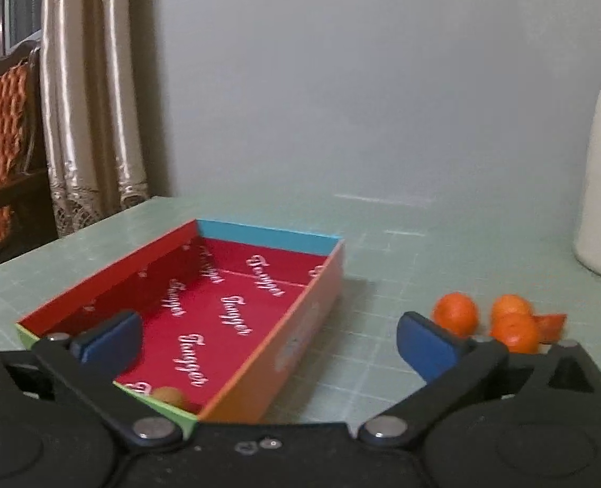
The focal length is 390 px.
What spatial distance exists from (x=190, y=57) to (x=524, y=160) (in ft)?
1.949

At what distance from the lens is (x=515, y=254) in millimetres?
443

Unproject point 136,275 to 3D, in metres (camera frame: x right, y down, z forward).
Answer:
(-0.148, 0.030, 0.337)

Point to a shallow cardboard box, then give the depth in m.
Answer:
(313, 286), 0.287 m

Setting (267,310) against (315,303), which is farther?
(267,310)

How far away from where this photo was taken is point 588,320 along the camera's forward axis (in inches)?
11.76

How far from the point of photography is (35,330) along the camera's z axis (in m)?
0.232

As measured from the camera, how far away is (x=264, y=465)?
0.051m

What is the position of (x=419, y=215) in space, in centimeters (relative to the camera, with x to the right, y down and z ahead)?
(17.9, -4.1, 57.3)

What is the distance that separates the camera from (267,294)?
1.239 ft

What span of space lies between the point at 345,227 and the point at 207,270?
0.698ft

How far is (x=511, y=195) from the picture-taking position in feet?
1.640

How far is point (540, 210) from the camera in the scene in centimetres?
48.6

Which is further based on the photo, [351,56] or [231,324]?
[351,56]

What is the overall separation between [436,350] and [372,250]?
1.202ft

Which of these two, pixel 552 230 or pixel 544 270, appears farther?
pixel 552 230

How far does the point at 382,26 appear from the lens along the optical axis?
0.498 m

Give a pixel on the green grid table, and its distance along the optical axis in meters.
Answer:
(387, 370), 0.276 meters

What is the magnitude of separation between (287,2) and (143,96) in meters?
0.372
